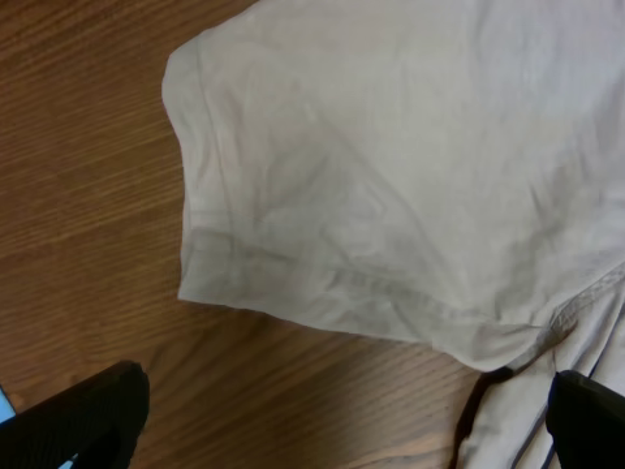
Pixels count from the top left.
Q1. Please estimate how far the grey garment at pixel (455, 154) lies ahead of the gripper tips along its pointing axis. Report lengths in inches. Just the number.
A1. 8.5

Q2. Give the lateral move that would center the gripper on the grey garment at pixel (455, 154). Report lengths in inches. Just the number. Use signs: + is right.
A2. 2.8

